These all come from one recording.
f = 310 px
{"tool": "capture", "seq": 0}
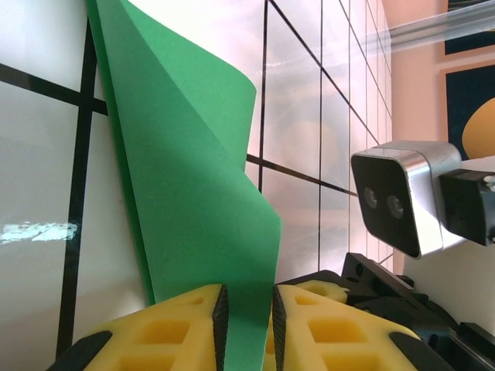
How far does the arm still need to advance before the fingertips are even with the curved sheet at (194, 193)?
Close to 0.5 cm.

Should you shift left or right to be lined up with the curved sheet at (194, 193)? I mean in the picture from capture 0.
Left, no doubt.

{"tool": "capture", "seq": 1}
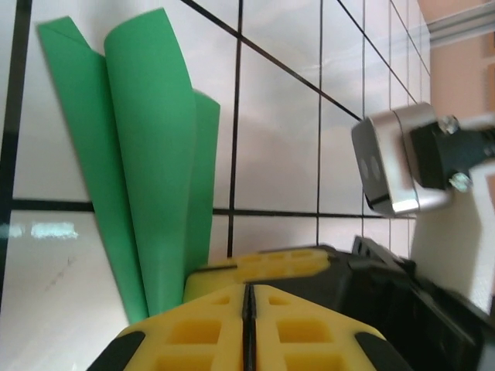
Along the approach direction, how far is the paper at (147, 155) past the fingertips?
3.7 cm more.

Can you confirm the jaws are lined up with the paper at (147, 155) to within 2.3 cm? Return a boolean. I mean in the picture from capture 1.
false

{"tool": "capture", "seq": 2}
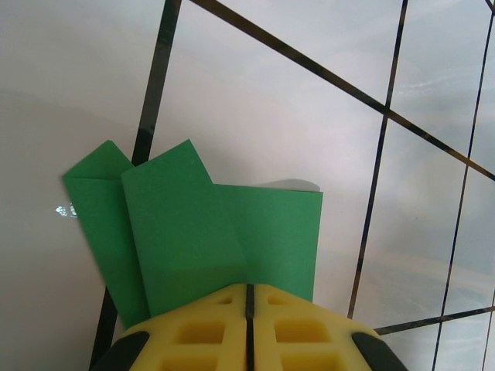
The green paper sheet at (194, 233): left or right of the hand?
Left.

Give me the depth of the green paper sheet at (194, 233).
8.0 cm.

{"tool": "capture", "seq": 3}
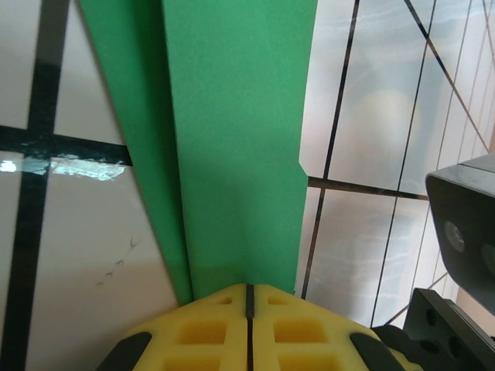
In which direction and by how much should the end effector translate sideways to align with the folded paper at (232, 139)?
0.5 cm left, more or less.

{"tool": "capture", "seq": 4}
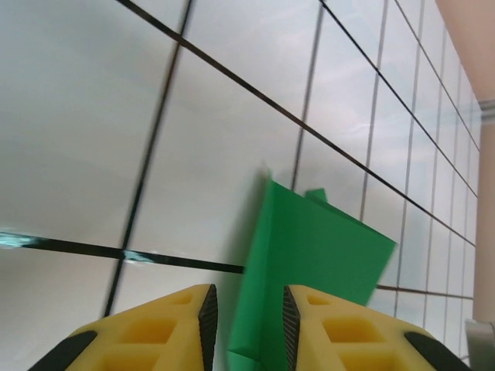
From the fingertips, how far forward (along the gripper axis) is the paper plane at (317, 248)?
About 7.8 cm along the axis.

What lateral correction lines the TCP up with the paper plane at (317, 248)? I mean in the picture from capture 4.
Something like 4.1 cm right.

